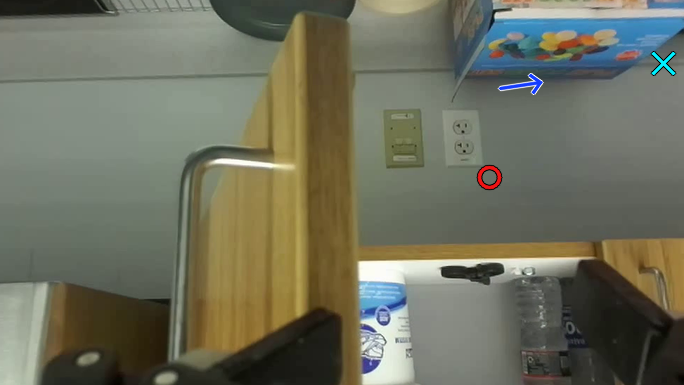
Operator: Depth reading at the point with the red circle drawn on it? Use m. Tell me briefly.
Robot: Around 0.969 m.
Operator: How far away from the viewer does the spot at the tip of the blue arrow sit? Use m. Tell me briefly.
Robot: Looks like 1.024 m.
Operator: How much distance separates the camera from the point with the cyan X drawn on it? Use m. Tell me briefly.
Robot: Maybe 1.034 m.
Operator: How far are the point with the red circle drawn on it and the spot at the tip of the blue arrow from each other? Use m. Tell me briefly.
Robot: Roughly 0.224 m in a straight line.
